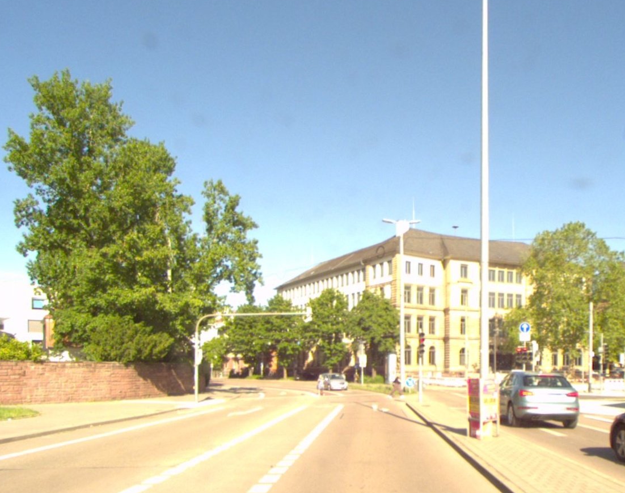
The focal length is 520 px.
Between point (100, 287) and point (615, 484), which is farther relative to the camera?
point (100, 287)

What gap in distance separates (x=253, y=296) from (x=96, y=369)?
36.9 ft

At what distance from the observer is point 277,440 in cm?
1286

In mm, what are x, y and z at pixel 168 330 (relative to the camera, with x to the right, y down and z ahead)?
(-9063, 5480, 34301)

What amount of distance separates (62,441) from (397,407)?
46.3 ft

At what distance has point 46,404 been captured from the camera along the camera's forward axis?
27.3 meters

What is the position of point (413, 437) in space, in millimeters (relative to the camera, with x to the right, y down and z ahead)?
(2613, 4801, 12352)

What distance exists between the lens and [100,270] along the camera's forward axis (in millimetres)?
33497

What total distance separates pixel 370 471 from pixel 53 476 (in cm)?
556

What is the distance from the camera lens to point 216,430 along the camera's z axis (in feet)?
51.1

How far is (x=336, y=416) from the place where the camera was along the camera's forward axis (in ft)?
61.3

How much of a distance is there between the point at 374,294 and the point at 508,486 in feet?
212

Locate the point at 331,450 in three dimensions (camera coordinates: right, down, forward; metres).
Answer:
(0.43, 4.41, 10.68)

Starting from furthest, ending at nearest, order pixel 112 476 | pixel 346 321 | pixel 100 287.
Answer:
pixel 346 321, pixel 100 287, pixel 112 476

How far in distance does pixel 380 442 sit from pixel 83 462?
6.42m

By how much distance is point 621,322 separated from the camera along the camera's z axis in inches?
2258

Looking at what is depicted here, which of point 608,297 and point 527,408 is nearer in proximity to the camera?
point 527,408

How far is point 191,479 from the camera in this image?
8.15 meters

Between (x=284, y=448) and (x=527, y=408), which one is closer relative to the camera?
(x=284, y=448)

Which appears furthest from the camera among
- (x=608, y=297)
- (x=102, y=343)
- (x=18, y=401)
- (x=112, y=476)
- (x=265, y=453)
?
(x=608, y=297)

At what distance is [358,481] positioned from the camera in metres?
7.35

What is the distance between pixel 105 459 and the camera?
1062 centimetres

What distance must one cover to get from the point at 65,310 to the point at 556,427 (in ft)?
163
